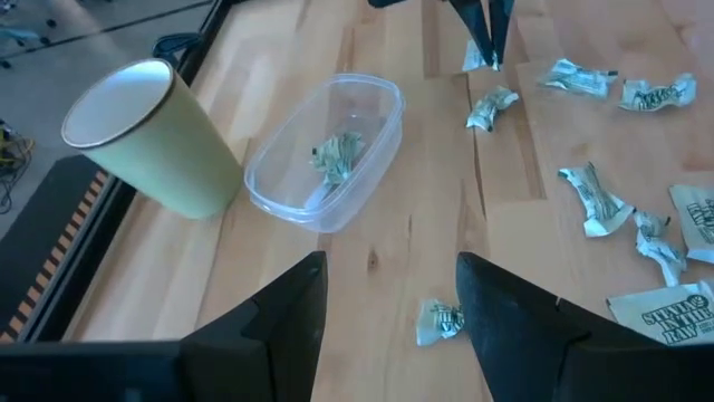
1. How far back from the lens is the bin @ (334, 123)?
35.9 centimeters.
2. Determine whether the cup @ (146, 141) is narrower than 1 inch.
No.
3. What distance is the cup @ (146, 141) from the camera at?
25.8 centimeters.
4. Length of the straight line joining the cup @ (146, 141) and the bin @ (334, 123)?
16.6 centimeters.
